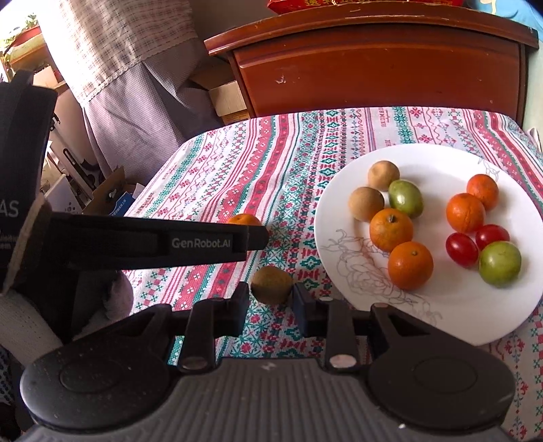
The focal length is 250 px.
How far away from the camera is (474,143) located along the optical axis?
0.705 ft

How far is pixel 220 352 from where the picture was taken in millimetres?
153

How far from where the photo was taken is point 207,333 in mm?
72

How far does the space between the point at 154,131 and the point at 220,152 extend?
0.265 m

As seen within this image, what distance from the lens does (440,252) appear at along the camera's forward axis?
15.0 cm

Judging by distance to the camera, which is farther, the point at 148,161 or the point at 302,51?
the point at 148,161

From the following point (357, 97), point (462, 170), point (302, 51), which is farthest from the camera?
point (357, 97)

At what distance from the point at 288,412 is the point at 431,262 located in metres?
0.128

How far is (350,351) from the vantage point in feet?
0.203

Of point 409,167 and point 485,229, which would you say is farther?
point 409,167

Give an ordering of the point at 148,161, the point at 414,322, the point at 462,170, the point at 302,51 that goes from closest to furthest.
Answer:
the point at 414,322, the point at 462,170, the point at 302,51, the point at 148,161

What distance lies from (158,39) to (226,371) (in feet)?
2.021

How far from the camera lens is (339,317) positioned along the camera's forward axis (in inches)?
3.24

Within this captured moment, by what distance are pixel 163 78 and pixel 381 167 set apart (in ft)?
1.591

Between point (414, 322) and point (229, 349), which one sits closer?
point (414, 322)

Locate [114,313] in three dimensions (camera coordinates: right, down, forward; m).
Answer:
(-0.087, 0.048, 0.119)

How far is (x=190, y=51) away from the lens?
18.94 inches

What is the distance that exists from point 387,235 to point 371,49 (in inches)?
10.16

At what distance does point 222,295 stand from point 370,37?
0.338m

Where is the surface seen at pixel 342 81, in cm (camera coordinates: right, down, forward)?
(10.2, -20.3, 29.5)

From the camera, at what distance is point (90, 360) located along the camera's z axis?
1.86 inches

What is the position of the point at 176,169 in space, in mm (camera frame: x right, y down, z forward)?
(-141, -91, 363)

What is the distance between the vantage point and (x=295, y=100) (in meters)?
0.342
